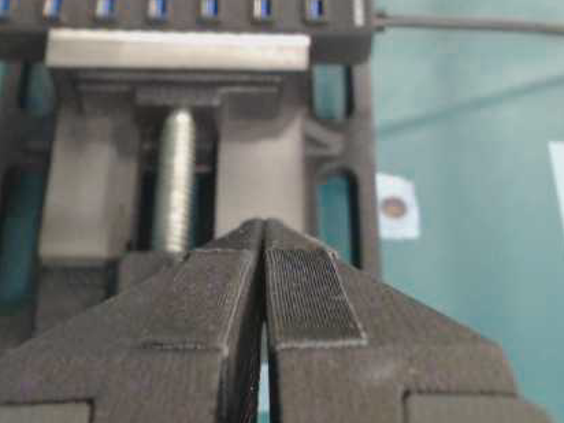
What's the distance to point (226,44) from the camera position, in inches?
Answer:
approx. 13.2 inches
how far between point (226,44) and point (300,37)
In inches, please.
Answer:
approx. 1.1 inches
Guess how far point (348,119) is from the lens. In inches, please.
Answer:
approx. 14.7 inches
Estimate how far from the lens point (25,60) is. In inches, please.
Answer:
approx. 13.9 inches
